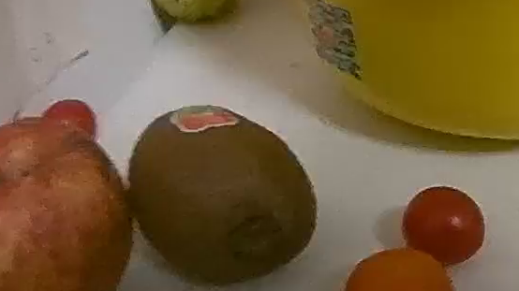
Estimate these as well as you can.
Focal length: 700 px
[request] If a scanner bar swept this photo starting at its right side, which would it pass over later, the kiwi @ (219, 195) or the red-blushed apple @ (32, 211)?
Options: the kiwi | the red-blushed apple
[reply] the red-blushed apple
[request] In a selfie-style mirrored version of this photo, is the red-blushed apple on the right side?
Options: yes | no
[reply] yes
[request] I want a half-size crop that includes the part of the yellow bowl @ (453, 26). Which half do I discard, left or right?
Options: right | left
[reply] left
